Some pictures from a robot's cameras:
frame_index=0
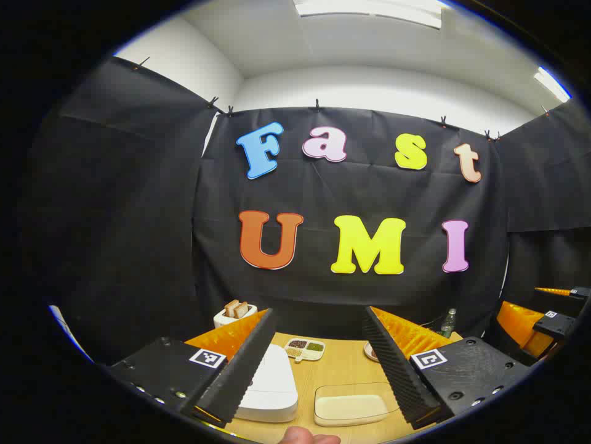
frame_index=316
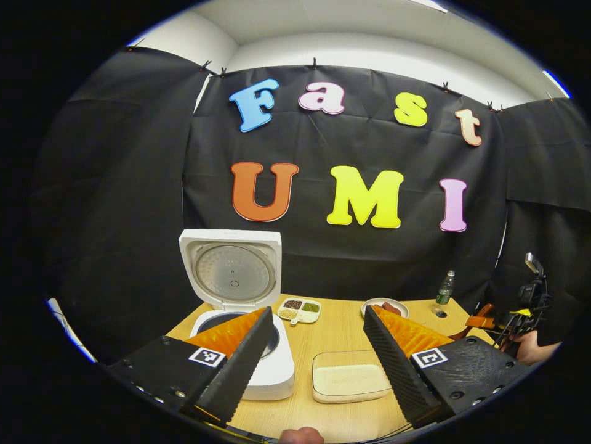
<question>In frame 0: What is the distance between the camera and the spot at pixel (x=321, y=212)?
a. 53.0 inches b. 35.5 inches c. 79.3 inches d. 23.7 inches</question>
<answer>b</answer>
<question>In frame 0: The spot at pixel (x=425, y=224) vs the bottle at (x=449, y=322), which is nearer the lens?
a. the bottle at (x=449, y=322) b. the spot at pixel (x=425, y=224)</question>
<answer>a</answer>
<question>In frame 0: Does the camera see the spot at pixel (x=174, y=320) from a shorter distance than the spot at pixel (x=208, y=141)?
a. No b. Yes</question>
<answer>b</answer>
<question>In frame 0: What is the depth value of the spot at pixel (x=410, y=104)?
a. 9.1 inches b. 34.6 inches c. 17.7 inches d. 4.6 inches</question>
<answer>b</answer>
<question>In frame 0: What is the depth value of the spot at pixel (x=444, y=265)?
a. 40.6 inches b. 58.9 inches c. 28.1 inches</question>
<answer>c</answer>
